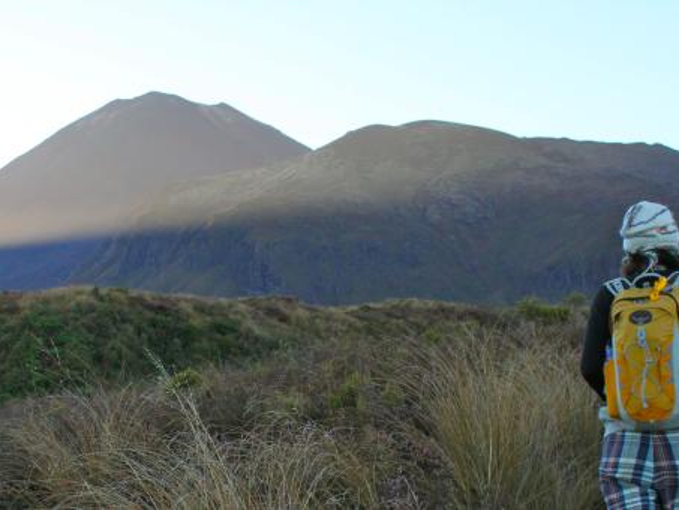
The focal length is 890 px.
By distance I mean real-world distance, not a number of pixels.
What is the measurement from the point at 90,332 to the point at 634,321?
63.9 ft

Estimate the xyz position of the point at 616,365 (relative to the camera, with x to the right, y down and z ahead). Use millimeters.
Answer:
(1000, 399, 3303)

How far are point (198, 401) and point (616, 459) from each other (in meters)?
3.86

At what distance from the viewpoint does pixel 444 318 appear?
89.0 feet

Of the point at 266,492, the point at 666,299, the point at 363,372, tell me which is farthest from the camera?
the point at 363,372

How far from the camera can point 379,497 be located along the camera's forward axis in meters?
4.31

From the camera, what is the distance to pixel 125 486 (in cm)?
446

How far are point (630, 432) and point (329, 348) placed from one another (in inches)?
234

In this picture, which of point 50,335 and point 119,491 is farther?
point 50,335

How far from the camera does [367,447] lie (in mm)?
4903

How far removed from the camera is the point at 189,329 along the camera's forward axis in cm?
2273

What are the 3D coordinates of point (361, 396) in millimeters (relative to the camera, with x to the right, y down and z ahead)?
(157, 1018, 6419)

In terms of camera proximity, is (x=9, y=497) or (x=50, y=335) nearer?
(x=9, y=497)

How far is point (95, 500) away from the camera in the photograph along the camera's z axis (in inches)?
159

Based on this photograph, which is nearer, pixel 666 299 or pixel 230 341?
pixel 666 299

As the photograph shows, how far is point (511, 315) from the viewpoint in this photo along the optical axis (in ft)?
47.7

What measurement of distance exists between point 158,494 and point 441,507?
138 centimetres

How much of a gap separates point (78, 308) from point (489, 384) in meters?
18.3

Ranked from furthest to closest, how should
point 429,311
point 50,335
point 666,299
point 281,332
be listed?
1. point 429,311
2. point 281,332
3. point 50,335
4. point 666,299

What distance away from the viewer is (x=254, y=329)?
2383cm

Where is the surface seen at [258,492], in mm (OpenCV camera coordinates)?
(-355, 1039, 3875)

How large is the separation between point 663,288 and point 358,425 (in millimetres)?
3016

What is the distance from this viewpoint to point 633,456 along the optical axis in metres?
3.35
